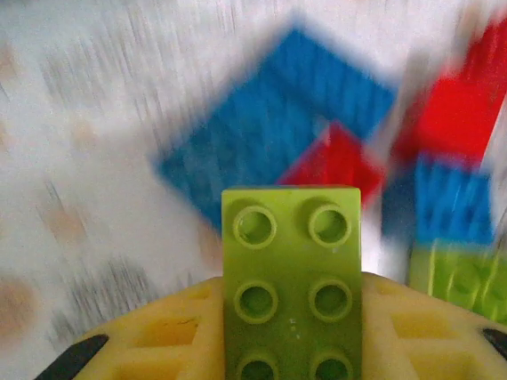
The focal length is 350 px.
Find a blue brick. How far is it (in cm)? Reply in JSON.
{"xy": [454, 193], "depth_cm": 13.6}
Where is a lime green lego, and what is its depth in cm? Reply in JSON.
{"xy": [291, 239], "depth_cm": 7.7}
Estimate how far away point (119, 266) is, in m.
0.15
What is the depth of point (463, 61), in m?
0.20
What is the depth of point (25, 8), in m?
0.18
